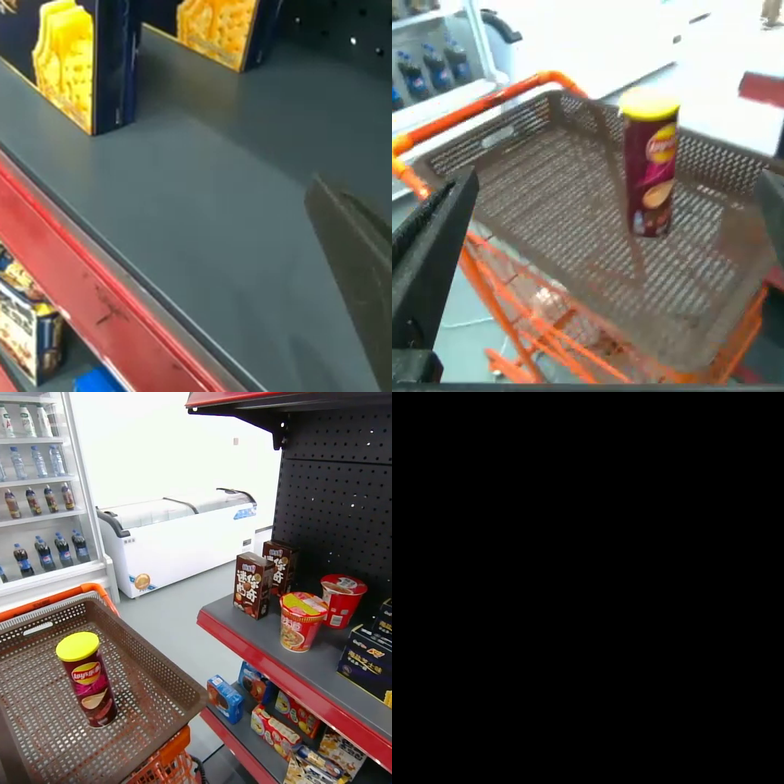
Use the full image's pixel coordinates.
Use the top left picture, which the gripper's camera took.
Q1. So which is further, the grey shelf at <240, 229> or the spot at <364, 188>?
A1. The spot at <364, 188>.

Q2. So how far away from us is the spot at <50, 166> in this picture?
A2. 11.8 inches.

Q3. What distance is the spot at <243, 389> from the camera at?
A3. 8.6 inches.

